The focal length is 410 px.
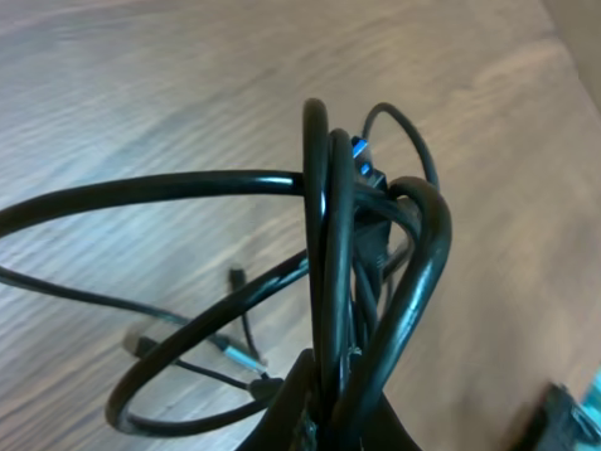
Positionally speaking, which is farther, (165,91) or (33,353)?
(165,91)

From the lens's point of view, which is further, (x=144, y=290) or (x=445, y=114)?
(x=445, y=114)

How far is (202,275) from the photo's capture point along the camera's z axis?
0.34m

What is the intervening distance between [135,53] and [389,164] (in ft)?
0.85

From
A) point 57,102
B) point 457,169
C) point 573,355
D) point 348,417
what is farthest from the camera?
point 573,355

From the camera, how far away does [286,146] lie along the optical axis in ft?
1.28

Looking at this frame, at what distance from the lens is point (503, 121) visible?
0.53 meters

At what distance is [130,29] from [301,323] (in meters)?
0.29

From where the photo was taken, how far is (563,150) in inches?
22.57

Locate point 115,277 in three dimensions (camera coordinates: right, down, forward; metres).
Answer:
(-0.136, 0.039, 0.316)

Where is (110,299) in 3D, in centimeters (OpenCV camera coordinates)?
(-13.8, 5.4, 31.2)

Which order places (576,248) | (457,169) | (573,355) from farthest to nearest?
(576,248) → (573,355) → (457,169)

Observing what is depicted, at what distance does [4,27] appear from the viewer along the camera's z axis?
0.32 m

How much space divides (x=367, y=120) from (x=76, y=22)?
26.8 cm

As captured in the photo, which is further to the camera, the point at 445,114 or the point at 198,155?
the point at 445,114

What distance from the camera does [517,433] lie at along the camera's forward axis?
448 millimetres

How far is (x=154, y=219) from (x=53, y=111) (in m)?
0.11

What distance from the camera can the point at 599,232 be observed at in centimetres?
57.9

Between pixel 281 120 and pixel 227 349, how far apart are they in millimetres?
212

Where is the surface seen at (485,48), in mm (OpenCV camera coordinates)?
(253, -242, 537)

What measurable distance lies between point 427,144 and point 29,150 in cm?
37.6

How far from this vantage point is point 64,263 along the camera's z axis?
0.30m

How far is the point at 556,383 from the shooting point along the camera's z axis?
1.601 ft
